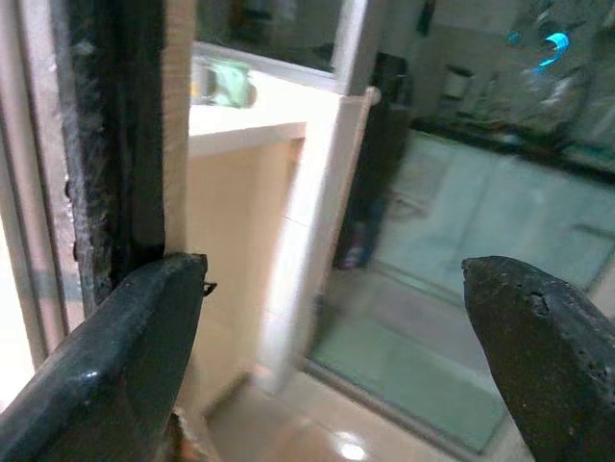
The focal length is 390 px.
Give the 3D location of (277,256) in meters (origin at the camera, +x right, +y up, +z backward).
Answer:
(-0.072, -0.070, -0.920)

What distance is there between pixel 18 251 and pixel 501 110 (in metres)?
1.046

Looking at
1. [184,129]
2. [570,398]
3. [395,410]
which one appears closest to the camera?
[570,398]

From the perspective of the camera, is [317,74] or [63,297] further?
[317,74]

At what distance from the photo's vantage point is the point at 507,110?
0.937 metres

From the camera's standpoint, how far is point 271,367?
1.009 meters

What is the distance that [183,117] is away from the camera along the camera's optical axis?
0.087 meters

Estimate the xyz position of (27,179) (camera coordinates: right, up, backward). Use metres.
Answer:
(-0.062, 0.010, -0.085)

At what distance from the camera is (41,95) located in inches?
2.84

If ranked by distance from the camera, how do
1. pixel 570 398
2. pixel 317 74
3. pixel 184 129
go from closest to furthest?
pixel 570 398, pixel 184 129, pixel 317 74

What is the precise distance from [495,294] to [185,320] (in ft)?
0.222

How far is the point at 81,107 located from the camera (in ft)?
0.222

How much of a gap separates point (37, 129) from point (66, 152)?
0.038 ft

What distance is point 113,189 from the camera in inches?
2.97

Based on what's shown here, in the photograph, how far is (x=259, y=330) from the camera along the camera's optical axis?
1002 millimetres

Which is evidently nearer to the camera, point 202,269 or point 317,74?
point 202,269

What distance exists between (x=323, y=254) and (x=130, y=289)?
0.880 metres

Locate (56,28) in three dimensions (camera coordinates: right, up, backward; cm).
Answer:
(-4.2, 3.3, -6.6)

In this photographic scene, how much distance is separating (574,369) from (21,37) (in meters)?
0.111

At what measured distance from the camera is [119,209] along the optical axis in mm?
78

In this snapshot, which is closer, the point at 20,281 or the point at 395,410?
the point at 20,281

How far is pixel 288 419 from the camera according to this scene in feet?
3.445
